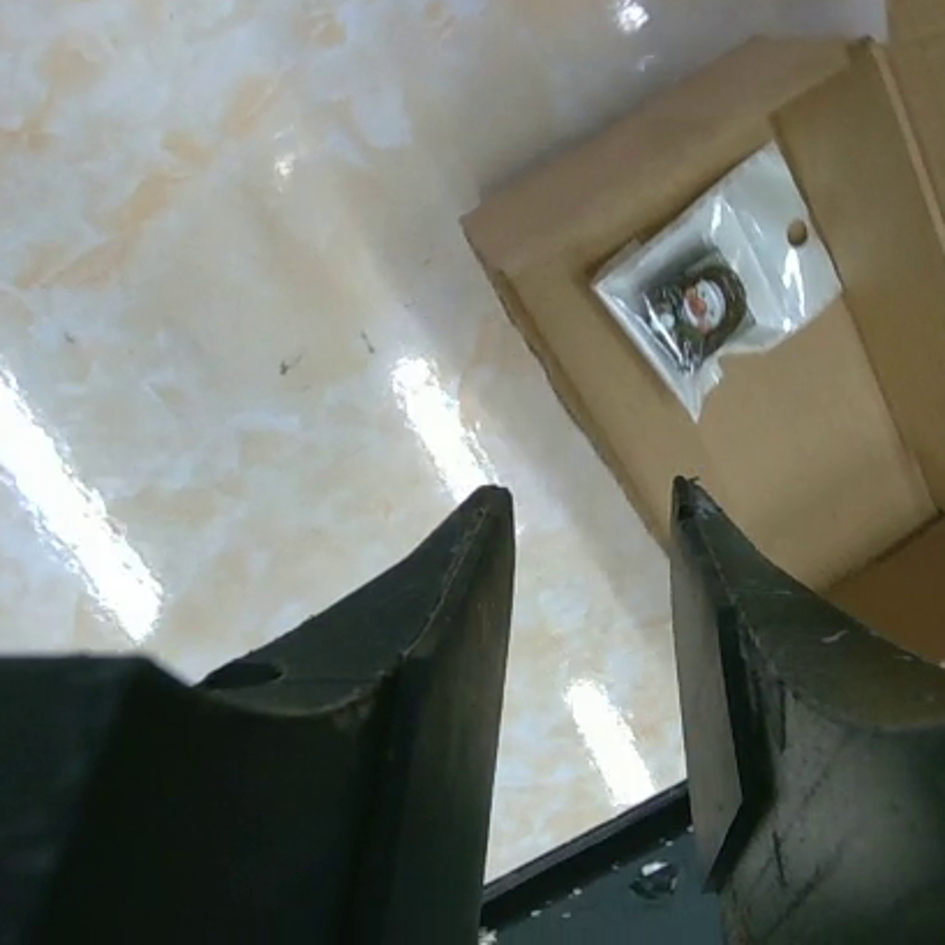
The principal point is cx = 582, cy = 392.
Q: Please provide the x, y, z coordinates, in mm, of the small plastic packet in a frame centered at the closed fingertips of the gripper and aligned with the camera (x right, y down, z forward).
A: 41, -52, 103
